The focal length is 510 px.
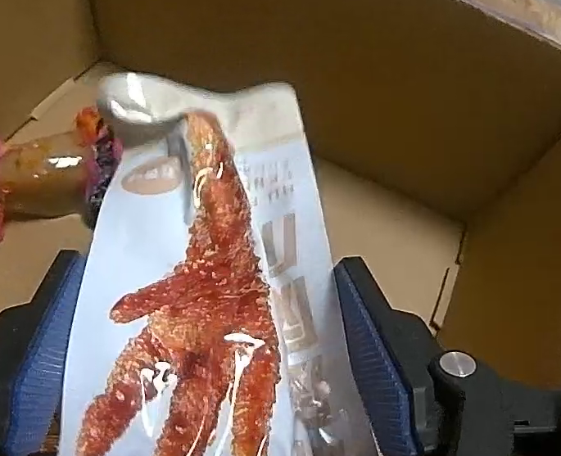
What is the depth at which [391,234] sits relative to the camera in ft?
0.897

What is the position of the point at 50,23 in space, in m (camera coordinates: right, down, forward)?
(-0.137, -0.119, 0.259)

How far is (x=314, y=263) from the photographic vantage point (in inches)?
4.87

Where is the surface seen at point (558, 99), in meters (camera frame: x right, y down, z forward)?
(0.128, -0.051, 0.199)

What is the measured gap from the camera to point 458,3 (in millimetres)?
190

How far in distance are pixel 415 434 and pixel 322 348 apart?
0.129 ft

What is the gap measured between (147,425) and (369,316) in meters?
0.050

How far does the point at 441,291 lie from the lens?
0.258 meters

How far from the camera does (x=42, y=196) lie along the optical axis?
0.770 ft

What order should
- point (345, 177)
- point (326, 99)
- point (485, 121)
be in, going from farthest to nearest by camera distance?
point (345, 177)
point (326, 99)
point (485, 121)

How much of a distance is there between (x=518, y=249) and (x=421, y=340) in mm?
138

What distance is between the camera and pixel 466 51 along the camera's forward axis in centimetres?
20.4

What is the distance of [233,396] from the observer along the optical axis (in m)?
0.101

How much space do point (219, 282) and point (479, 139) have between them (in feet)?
0.566

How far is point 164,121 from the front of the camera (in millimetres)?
148

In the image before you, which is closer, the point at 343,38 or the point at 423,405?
the point at 423,405

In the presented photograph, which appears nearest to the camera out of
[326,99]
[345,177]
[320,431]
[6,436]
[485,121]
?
[6,436]

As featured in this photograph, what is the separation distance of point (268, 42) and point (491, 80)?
0.380 feet

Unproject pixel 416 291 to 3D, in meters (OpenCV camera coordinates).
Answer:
(0.071, 0.035, 0.256)

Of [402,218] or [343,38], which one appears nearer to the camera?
[343,38]

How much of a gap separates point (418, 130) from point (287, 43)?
81 mm

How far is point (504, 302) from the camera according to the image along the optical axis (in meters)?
0.195

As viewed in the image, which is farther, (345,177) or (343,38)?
(345,177)
